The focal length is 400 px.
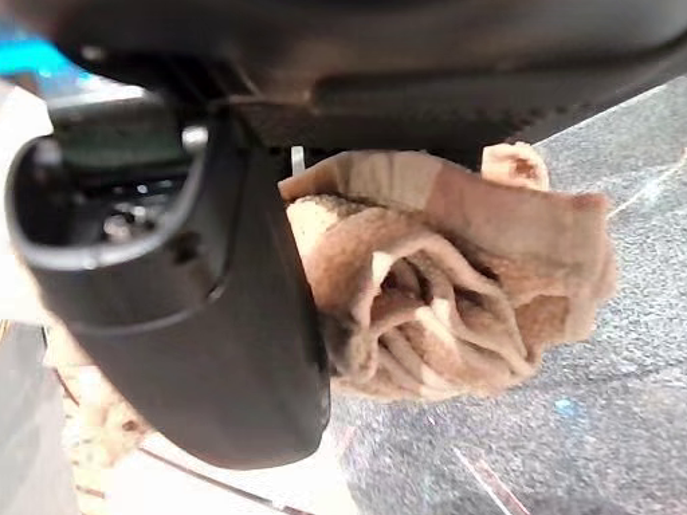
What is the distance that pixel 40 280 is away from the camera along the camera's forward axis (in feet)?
0.17

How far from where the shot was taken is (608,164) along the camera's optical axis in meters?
0.48

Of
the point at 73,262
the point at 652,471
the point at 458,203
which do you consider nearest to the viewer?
the point at 73,262

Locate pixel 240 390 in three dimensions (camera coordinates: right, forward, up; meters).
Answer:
(-0.018, 0.071, -0.023)

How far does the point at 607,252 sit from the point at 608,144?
0.52m

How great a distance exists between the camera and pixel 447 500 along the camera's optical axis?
1.477 feet

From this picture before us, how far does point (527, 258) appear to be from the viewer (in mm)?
77

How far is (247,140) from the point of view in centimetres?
6.1

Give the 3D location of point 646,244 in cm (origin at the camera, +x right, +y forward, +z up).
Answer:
(32.9, 43.1, 1.4)

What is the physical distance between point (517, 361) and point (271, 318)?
0.06 m

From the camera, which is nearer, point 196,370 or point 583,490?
point 196,370

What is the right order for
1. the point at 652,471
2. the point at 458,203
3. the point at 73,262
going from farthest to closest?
the point at 652,471 → the point at 458,203 → the point at 73,262

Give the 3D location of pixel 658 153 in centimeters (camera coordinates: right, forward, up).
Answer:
(36.5, 45.6, 12.1)

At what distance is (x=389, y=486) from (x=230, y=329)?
506 millimetres

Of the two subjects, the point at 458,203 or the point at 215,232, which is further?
the point at 458,203

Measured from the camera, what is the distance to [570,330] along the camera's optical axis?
87mm

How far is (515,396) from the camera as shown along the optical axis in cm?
44.8

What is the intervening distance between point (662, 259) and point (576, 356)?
13.6 cm

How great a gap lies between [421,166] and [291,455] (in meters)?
0.07

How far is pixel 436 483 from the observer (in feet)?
1.52

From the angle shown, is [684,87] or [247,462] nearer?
[247,462]

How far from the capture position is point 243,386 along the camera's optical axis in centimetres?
7.1

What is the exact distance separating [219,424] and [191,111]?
55mm
